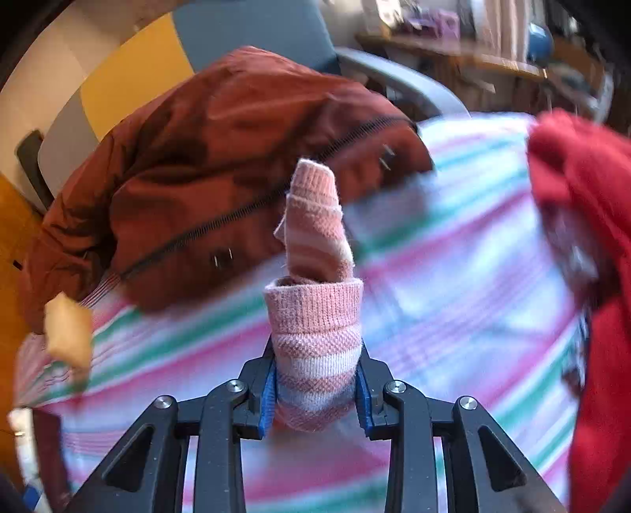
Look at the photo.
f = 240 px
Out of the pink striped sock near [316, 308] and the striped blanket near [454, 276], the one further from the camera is the striped blanket.
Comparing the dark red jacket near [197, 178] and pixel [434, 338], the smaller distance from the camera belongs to pixel [434, 338].
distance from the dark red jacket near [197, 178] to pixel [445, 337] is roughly 18.4 centimeters
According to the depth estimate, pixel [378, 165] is 12.8 centimeters from the camera.
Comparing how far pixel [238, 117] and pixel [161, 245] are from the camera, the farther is pixel [161, 245].
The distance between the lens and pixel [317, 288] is 8.4 centimeters.
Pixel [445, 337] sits 11.4 centimeters from the camera.
